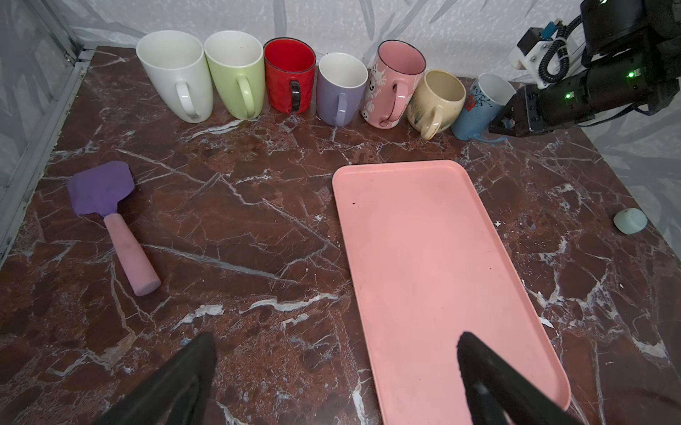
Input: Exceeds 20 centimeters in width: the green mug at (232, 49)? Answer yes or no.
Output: No.
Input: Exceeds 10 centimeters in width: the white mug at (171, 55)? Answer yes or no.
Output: No.
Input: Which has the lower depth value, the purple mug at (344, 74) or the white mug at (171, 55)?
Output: white mug
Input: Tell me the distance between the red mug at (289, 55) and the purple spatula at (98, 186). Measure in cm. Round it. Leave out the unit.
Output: 35
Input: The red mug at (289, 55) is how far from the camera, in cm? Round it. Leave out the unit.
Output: 43
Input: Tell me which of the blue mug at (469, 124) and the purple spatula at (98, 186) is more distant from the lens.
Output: blue mug
